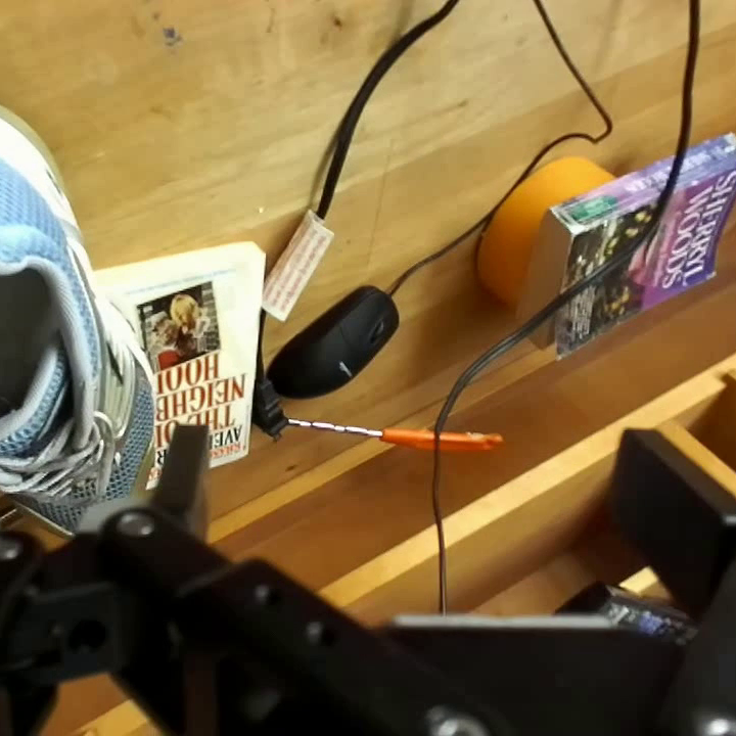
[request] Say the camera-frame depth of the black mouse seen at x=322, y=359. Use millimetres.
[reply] around 521 mm
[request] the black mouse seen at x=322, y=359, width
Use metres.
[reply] around 0.049 m
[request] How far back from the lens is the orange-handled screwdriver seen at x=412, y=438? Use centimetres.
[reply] around 57.5 cm
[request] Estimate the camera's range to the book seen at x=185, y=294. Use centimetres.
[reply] around 43.4 cm
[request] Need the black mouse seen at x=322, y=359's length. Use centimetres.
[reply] around 10.4 cm
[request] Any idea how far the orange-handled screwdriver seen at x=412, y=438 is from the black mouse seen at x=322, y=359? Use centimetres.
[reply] around 10.9 cm
